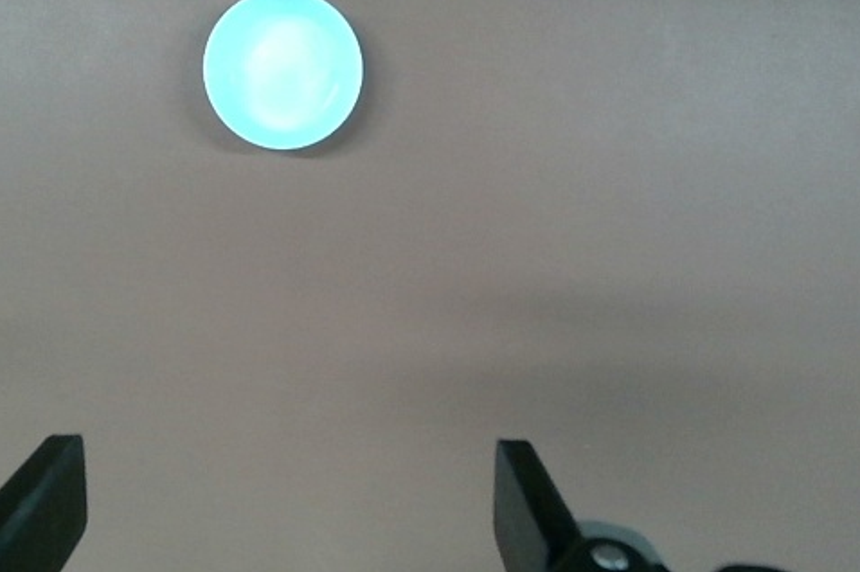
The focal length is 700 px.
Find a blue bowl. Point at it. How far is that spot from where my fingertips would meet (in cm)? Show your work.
Where the fingertips would meet: at (297, 455), depth ≈ 16.4 cm
Blue bowl: at (283, 69), depth ≈ 56.5 cm
Forward = object depth - fingertip depth = 56.5 - 16.4 = 40.1 cm
Right of the fingertips ≈ -3.7 cm
Down from the fingertips ≈ -16.8 cm
Distance = sqrt(forward^2 + right^2 + down^2) = sqrt(40.1^2 + (-3.7)^2 + (-16.8)^2) = 43.6 cm
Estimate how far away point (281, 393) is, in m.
0.60
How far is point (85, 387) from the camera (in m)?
0.60
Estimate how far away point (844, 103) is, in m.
0.59
